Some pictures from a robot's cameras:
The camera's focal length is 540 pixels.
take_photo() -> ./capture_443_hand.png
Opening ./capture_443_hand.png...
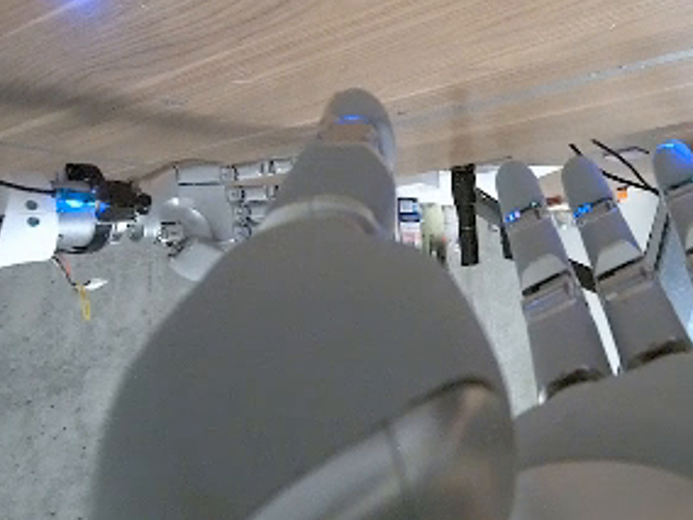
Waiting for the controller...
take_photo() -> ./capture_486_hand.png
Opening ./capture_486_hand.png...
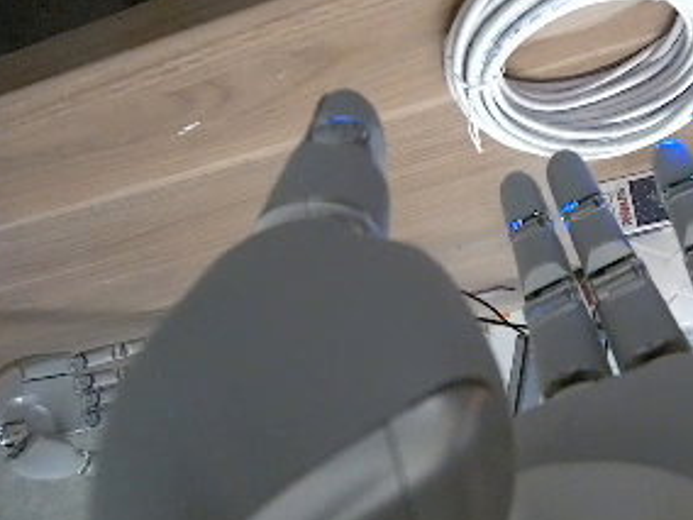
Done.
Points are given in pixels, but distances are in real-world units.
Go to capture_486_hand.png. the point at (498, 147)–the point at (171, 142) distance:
0.217 metres
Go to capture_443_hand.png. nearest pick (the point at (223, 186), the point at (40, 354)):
the point at (223, 186)
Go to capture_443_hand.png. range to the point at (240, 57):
0.518 metres
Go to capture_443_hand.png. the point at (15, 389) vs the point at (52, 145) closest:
the point at (52, 145)
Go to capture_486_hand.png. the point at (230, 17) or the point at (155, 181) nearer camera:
the point at (230, 17)
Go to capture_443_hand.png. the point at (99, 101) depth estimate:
0.635 metres
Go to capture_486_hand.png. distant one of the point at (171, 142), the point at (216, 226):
the point at (216, 226)
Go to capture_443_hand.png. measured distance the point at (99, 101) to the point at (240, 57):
0.187 metres
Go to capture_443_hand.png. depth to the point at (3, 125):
0.723 metres
